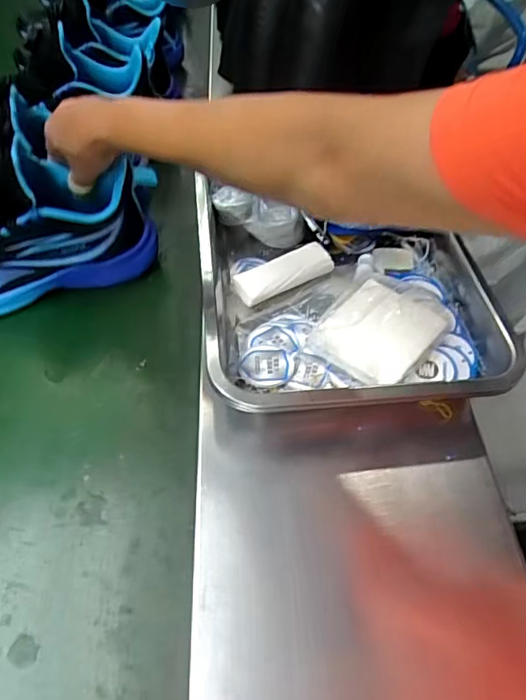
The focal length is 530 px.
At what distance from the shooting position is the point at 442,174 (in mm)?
266

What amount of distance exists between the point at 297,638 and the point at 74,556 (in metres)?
0.170

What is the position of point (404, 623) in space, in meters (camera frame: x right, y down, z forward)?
(0.098, 0.189, 0.371)

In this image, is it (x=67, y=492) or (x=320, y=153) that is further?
(x=67, y=492)

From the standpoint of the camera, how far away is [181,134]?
0.382 metres

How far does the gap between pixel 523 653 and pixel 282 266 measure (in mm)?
371

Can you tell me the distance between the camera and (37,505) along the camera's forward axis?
16.46 inches

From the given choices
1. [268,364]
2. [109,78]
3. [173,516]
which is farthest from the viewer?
[109,78]

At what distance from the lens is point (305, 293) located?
1.774 feet

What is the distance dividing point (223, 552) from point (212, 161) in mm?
283

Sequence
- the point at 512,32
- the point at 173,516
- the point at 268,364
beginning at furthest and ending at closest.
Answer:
1. the point at 512,32
2. the point at 268,364
3. the point at 173,516

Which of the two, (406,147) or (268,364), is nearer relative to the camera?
(406,147)

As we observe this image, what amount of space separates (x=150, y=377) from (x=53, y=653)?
23.0 cm

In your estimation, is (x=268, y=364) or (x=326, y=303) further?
(x=326, y=303)

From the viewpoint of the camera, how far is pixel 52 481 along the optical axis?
0.431 meters

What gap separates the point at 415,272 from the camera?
56.1cm

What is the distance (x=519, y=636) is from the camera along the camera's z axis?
0.371 m

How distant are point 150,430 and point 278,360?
127mm

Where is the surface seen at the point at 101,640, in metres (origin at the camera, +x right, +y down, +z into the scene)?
(-0.108, 0.195, 0.364)

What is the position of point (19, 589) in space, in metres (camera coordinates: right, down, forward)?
(-0.171, 0.168, 0.381)

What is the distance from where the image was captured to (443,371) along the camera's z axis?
0.463 meters

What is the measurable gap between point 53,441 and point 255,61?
652mm

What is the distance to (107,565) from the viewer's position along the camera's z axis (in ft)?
1.288
